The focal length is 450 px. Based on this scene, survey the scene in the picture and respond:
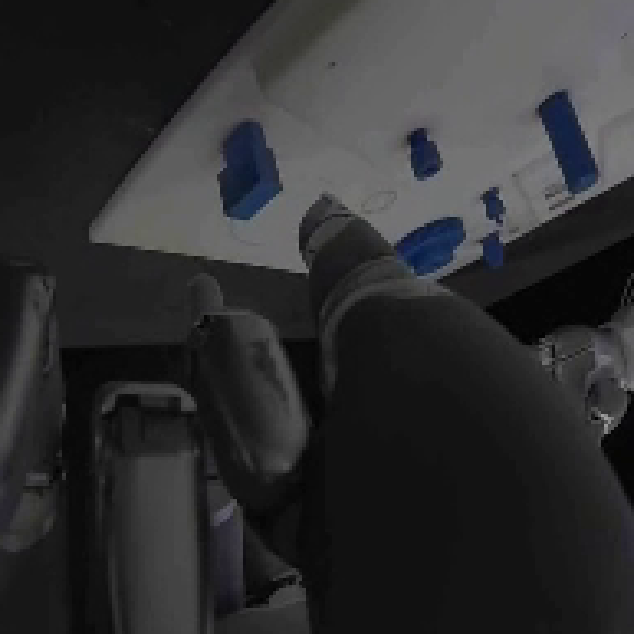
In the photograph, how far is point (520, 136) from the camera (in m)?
0.21

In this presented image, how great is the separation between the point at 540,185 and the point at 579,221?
0.23 meters

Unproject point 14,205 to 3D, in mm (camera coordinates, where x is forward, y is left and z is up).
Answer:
(161, 130, 40)

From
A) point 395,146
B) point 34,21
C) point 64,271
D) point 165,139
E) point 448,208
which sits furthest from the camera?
point 448,208

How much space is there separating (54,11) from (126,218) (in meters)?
0.10

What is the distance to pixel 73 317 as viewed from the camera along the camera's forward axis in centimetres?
27.3

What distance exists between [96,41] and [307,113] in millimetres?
73

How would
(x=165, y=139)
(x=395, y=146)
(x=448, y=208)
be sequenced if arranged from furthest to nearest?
(x=448, y=208) > (x=395, y=146) > (x=165, y=139)

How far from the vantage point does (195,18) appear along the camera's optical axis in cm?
12.4

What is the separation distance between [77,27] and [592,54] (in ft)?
0.66

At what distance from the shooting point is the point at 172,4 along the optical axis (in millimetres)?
117

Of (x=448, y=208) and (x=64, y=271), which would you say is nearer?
(x=64, y=271)

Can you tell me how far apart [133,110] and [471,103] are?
5.31 inches

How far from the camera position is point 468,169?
0.23 m

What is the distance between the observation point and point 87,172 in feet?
0.54

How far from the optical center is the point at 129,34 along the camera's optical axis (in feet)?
0.39

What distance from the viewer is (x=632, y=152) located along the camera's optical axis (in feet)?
0.97

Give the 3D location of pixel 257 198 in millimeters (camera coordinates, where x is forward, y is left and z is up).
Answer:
(164, 22, 36)

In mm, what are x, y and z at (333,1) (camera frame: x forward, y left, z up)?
(117, -5, 74)

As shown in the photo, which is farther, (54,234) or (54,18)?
(54,234)

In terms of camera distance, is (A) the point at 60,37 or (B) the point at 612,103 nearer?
(A) the point at 60,37

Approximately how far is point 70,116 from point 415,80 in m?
0.12

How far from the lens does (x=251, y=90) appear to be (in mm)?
150
